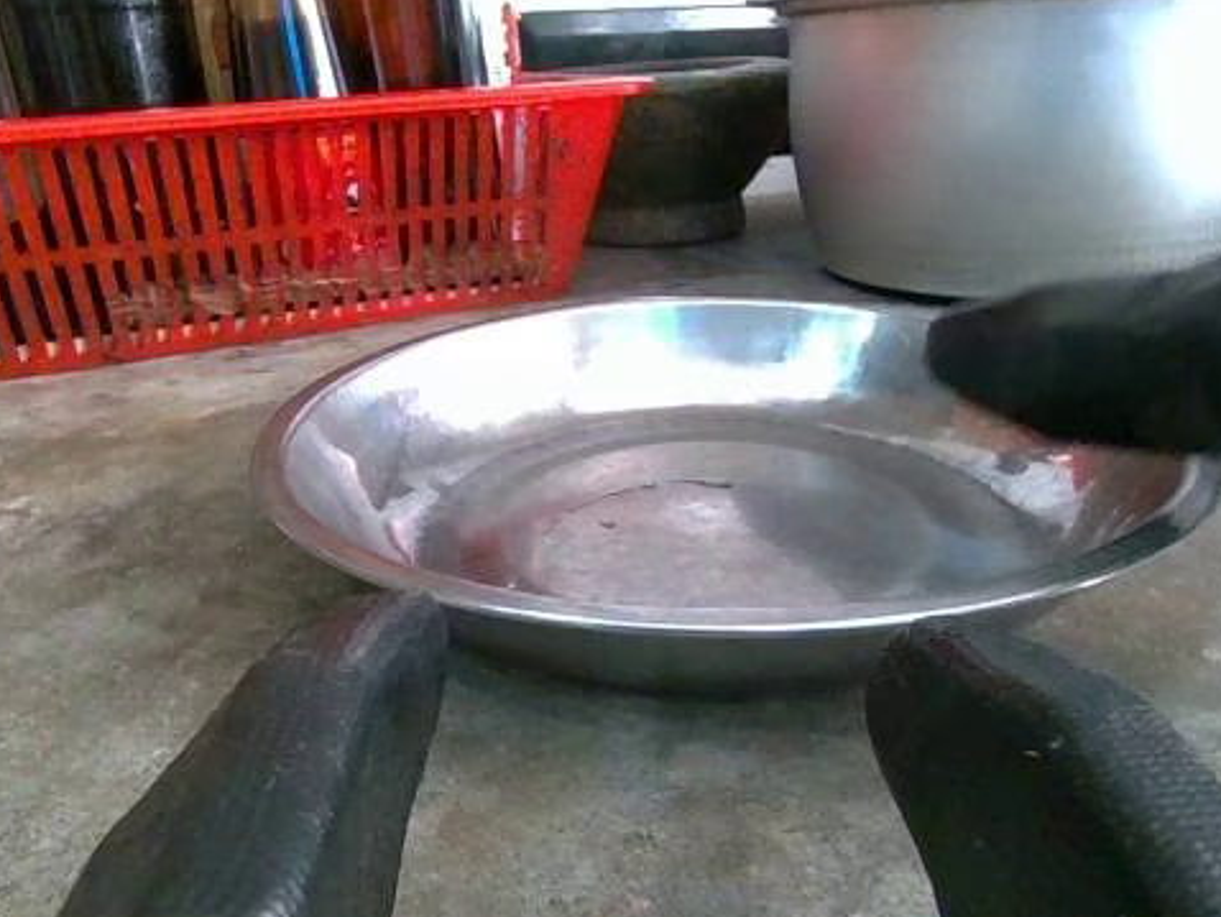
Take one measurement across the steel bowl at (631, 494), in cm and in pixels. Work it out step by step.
Actual size ≈ 16.4 cm
Opposite edges: (259, 494), (1219, 494)
Size in the image = 1219 − 259 = 960 px
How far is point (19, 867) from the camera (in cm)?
14.5
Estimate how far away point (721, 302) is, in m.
0.280
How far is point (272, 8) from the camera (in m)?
0.372
